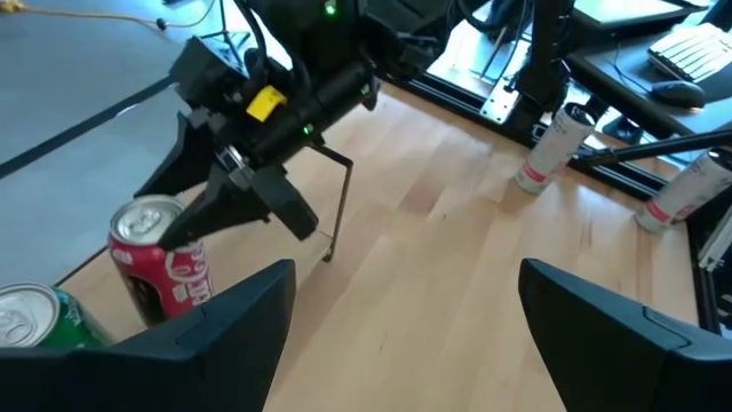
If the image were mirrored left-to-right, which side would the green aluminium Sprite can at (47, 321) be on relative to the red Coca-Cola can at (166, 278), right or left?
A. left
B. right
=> B. right
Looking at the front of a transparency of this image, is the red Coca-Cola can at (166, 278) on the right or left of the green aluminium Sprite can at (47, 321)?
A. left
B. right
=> B. right
